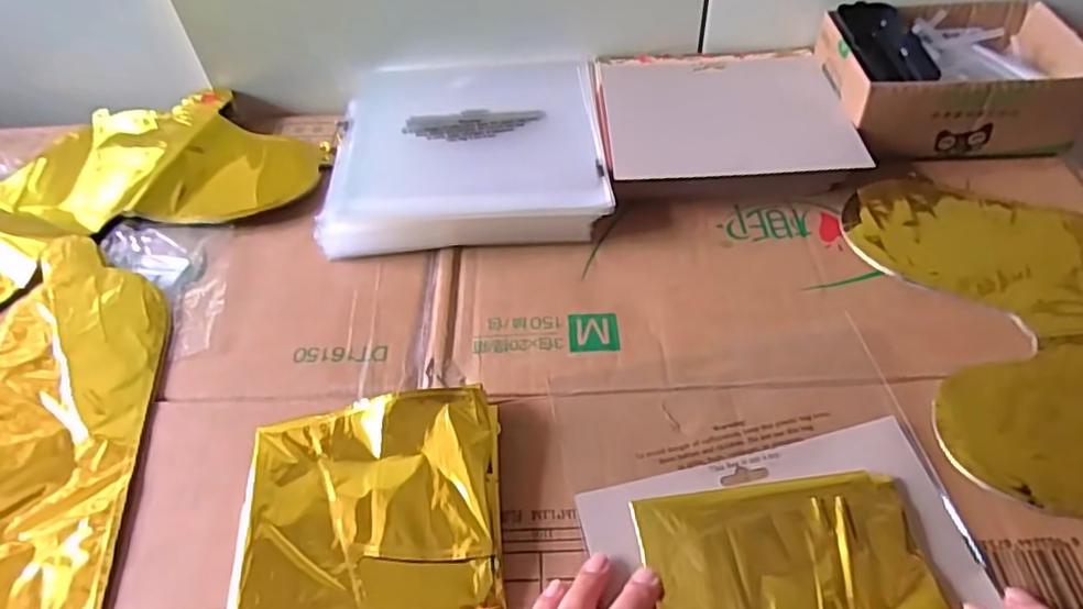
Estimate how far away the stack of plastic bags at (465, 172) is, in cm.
58.1
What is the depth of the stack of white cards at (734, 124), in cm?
58.1
